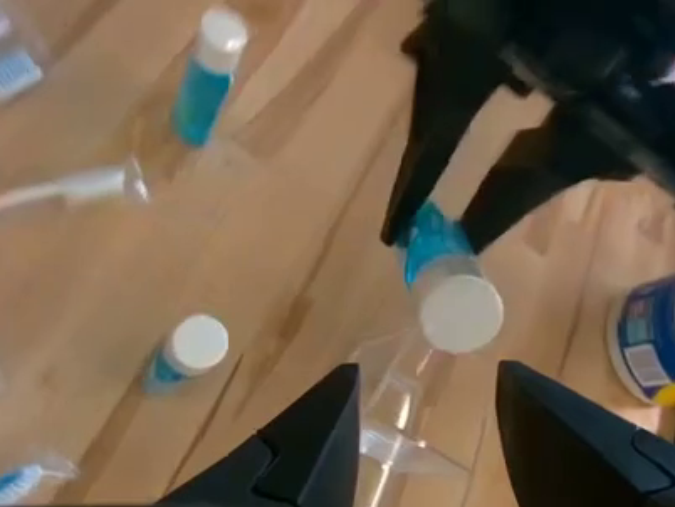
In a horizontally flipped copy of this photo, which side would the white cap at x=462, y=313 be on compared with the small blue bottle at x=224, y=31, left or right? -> left
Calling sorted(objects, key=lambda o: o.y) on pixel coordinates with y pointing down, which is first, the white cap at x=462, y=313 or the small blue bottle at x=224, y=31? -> the small blue bottle
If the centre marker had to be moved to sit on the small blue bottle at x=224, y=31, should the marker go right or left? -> left
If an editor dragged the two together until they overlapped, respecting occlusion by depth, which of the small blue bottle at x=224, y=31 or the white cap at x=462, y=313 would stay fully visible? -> the white cap
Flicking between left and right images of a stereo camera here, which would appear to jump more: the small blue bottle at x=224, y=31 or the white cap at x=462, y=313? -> the white cap
